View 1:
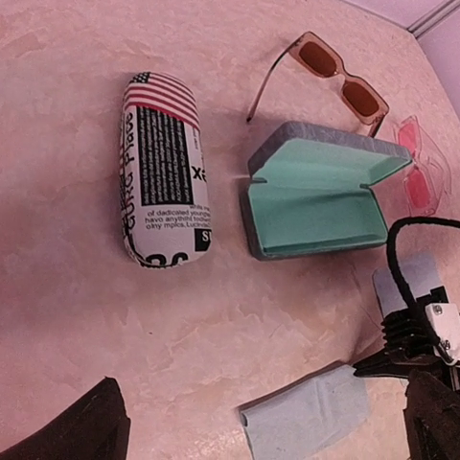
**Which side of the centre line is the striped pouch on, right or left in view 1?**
left

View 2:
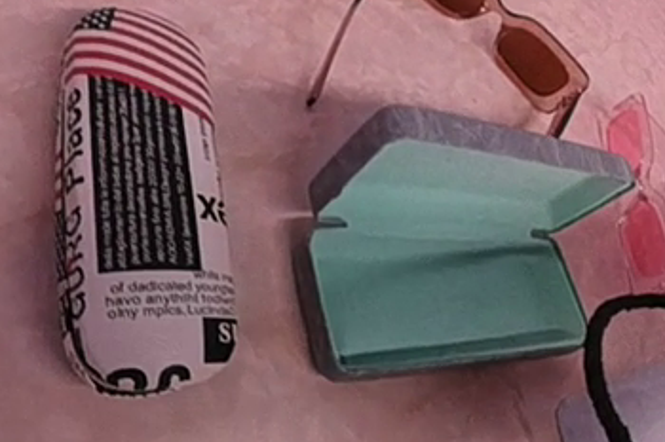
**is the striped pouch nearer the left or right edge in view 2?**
left

